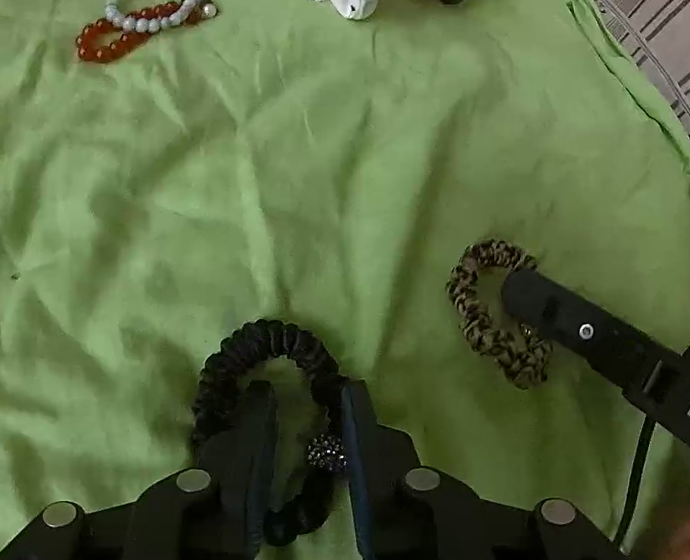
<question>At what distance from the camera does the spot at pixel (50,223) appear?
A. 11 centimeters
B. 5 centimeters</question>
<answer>A</answer>
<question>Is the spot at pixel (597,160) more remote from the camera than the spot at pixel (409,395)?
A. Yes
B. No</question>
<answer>A</answer>
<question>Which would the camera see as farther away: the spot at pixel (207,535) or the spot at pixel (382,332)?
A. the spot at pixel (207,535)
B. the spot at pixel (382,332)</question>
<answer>B</answer>
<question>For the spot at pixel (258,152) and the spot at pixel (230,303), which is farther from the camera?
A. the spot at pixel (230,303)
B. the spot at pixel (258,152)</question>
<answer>B</answer>
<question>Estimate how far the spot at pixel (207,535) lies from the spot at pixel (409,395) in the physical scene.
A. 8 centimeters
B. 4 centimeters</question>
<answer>A</answer>
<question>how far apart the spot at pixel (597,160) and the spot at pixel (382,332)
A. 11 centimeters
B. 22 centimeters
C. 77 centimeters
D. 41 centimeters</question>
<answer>B</answer>
